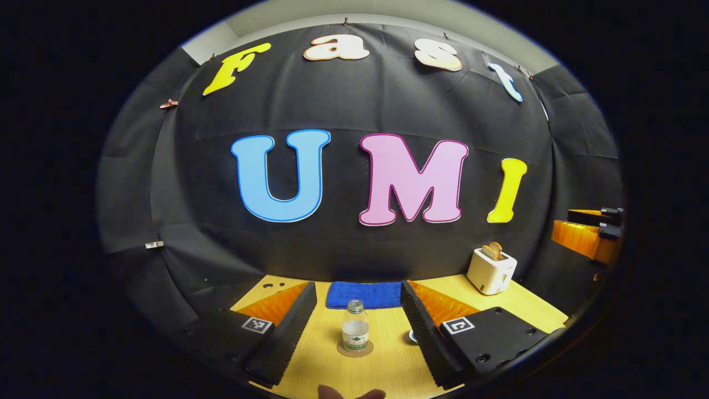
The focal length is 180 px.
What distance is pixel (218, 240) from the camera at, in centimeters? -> 57.8 centimeters.
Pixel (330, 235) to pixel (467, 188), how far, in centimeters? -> 49.9 centimeters.
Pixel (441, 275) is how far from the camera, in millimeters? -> 671 millimeters.
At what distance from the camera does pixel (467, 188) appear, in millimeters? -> 537 millimeters.
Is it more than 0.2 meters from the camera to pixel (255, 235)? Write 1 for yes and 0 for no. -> 1
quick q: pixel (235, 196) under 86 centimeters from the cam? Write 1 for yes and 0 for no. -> 1
